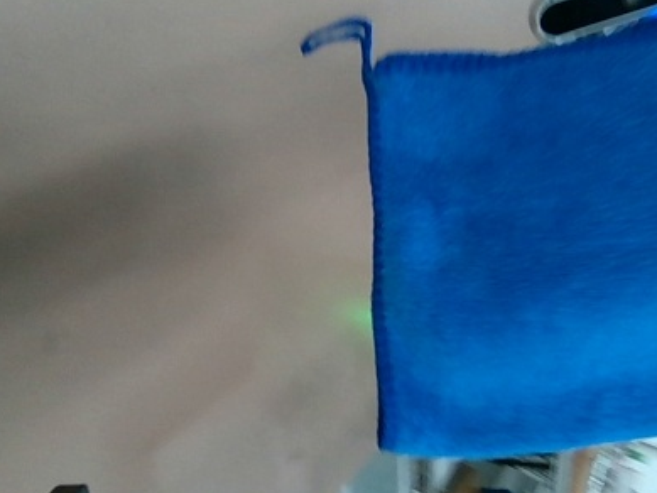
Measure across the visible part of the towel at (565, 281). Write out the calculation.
Real span ≈ 12.4 cm
Edges: (550, 44), (577, 447)
Span in the image = sqrt((577 - 550)^2 + (447 - 44)^2) = 404 px
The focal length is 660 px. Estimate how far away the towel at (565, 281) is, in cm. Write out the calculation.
Depth = focal length * real span / span in the image = 660 * 12.4 / 404 = 20.3 cm
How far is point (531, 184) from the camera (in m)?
0.20
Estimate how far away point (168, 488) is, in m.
0.71
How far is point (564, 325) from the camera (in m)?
0.20
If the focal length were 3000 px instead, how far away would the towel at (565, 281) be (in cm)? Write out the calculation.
Depth = focal length * real span / span in the image = 3000 * 12.4 / 404 = 92.1 cm
